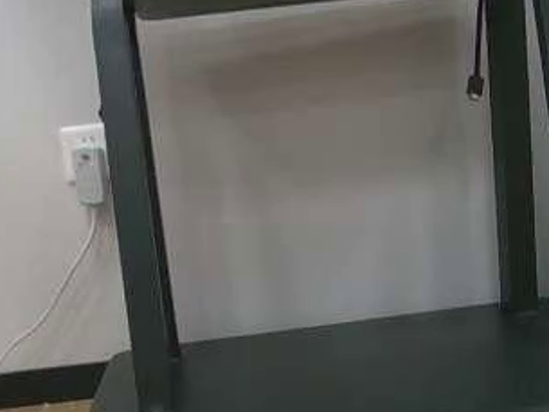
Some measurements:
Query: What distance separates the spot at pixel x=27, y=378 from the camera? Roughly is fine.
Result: Maybe 110 cm.
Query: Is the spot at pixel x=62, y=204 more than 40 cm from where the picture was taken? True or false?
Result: true
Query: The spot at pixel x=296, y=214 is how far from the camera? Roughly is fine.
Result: Somewhere near 111 cm.
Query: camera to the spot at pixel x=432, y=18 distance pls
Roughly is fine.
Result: 110 cm.
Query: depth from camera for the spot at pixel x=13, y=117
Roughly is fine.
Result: Roughly 107 cm.
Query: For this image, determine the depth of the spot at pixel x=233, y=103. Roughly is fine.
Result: It's about 109 cm away.
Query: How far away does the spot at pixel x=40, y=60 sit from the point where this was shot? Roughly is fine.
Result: 107 cm.
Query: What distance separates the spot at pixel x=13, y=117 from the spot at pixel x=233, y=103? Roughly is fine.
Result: I'd say 33 cm.
